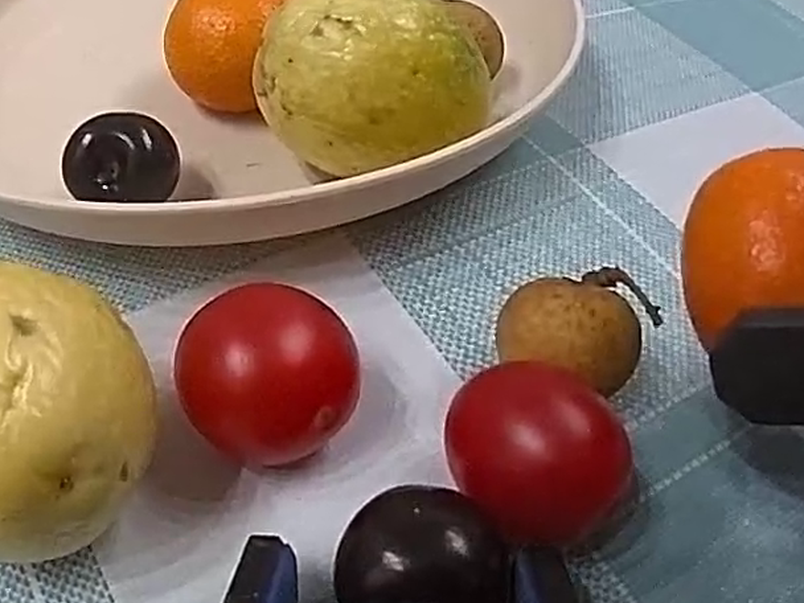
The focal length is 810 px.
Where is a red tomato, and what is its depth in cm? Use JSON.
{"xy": [265, 366], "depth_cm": 12.7}
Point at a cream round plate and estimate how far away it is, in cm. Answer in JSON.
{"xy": [52, 32], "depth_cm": 23.3}
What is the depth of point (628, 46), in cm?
25.2
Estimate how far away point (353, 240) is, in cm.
18.4
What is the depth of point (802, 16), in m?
0.285
